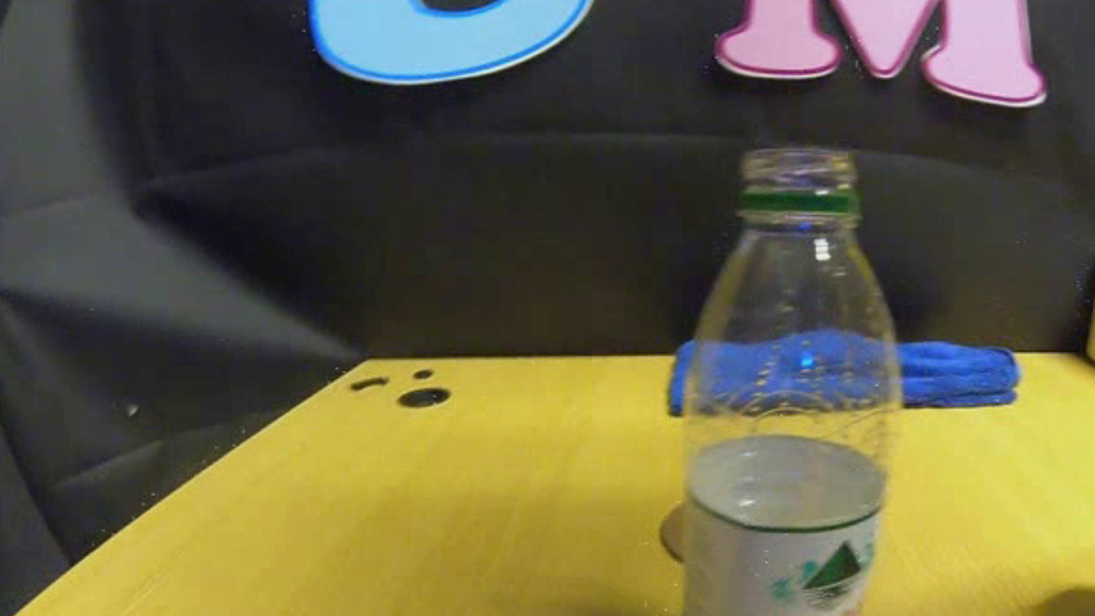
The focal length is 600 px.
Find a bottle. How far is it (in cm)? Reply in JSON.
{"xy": [794, 358], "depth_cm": 13.6}
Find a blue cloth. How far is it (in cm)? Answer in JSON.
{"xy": [952, 377], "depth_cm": 49.4}
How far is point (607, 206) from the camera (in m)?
0.542
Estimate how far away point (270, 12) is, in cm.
41.6
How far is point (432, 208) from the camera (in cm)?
54.0
